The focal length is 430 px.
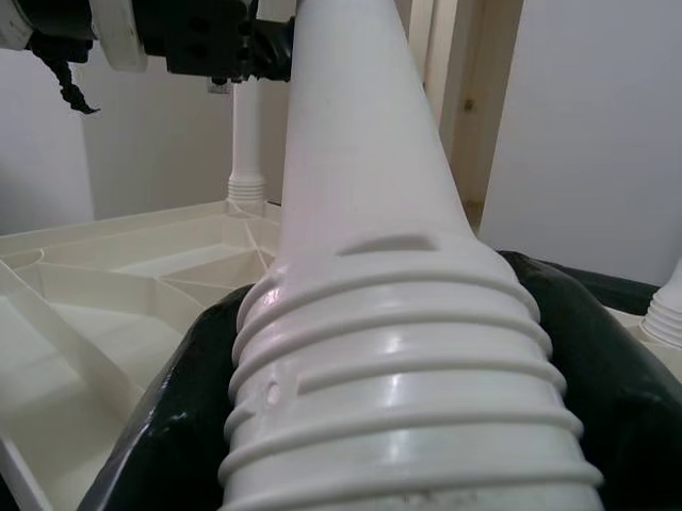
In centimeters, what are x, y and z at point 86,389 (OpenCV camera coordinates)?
(-15.3, 8.3, 25.8)

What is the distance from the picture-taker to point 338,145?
0.075 m

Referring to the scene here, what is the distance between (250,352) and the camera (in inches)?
2.38

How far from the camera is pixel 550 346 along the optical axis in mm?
64

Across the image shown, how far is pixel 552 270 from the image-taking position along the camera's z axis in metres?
0.076

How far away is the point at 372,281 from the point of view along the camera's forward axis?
0.190ft

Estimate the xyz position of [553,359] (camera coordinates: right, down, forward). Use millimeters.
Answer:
(32, 16, 65)

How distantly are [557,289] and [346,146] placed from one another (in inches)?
1.66

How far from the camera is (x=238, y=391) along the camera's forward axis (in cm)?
6.1

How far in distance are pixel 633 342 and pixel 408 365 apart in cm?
3.5

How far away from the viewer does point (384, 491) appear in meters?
0.050

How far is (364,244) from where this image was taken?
0.061 m

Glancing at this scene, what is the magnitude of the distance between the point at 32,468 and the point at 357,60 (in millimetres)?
227

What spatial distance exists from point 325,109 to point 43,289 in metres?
0.356

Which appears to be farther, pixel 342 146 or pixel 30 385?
pixel 30 385

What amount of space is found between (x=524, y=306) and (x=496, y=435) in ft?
0.062

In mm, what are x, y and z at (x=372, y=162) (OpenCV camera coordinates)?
(5, -14, 70)

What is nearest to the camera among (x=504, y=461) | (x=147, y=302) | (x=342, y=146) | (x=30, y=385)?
(x=504, y=461)

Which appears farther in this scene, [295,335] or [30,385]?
[30,385]

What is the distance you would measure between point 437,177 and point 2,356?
316 mm

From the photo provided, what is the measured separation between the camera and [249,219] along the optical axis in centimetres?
49.9

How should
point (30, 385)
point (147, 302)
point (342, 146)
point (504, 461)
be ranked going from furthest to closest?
point (147, 302)
point (30, 385)
point (342, 146)
point (504, 461)

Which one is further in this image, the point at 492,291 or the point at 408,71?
the point at 408,71
